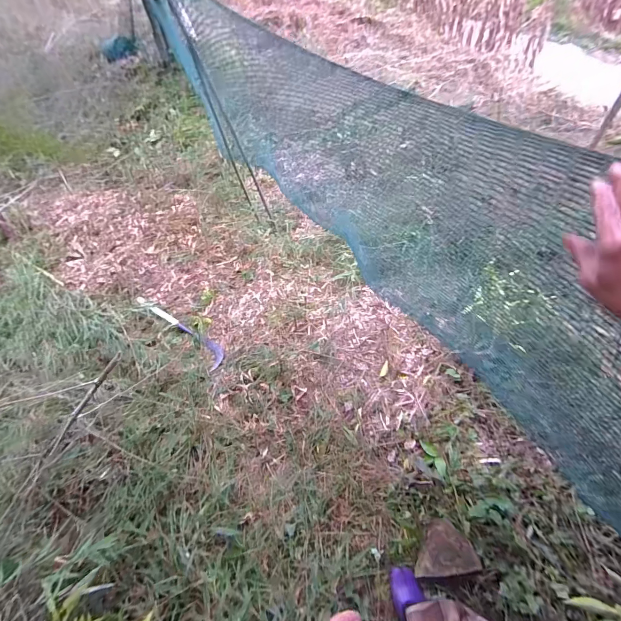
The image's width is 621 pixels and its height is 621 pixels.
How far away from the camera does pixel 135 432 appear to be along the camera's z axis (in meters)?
1.38

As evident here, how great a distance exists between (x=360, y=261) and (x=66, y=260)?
6.306 ft

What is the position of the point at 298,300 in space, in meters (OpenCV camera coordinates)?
(-0.059, -0.052, 1.732)

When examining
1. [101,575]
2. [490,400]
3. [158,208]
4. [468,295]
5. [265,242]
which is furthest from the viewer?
[158,208]

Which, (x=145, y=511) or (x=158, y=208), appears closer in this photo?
(x=145, y=511)

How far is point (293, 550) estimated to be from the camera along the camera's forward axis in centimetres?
112.1

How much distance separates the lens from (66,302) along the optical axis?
1.62 meters

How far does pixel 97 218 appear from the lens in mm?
2460

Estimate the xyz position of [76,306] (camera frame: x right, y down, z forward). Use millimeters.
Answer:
(-1113, -19, 1611)

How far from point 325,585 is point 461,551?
0.44 m

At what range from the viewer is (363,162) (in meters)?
2.56

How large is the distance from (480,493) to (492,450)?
0.21 metres

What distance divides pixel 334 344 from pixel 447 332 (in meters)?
0.55

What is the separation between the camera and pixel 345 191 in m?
2.52

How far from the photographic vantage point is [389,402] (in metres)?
1.40

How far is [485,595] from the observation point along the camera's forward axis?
40.20 inches

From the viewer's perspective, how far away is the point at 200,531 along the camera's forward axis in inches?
44.33

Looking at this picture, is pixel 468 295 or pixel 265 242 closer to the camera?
pixel 468 295

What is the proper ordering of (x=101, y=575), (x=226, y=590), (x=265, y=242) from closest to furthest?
(x=226, y=590) → (x=101, y=575) → (x=265, y=242)

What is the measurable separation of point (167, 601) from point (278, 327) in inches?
40.64

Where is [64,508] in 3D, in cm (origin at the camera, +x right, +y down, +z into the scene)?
(-87.4, 70.6, 120.3)

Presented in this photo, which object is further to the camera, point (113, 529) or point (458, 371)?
point (458, 371)

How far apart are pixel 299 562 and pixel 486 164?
1.99m
